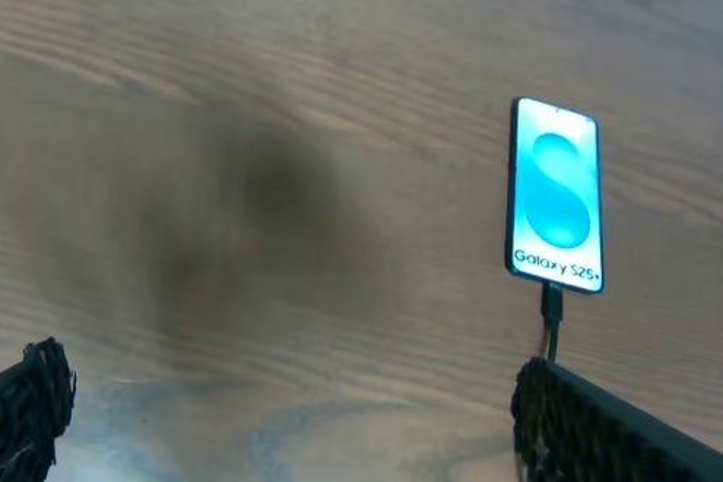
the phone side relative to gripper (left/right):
Right.
